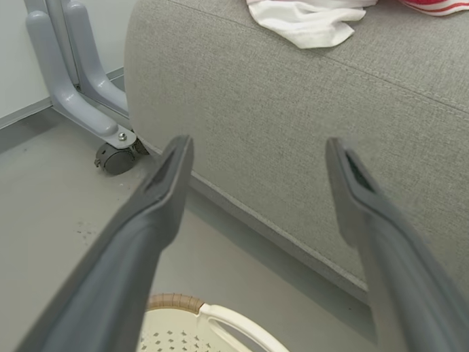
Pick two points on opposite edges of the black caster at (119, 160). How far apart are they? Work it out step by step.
Physical size ≈ 6.2 cm
Edges: (96, 157), (133, 162)
Size in the image = √((133 - 96)² + (162 - 157)²) = 37 px
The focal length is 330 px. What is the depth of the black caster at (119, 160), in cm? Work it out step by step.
Depth = focal length · physical size / size in the image = 330 · 6.2 / 37 = 55.3 cm
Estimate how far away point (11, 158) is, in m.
0.583
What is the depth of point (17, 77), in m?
0.550
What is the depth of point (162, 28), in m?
0.382
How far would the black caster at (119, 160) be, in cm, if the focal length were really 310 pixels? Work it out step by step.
Depth = focal length · physical size / size in the image = 310 · 6.2 / 37 = 51.9 cm
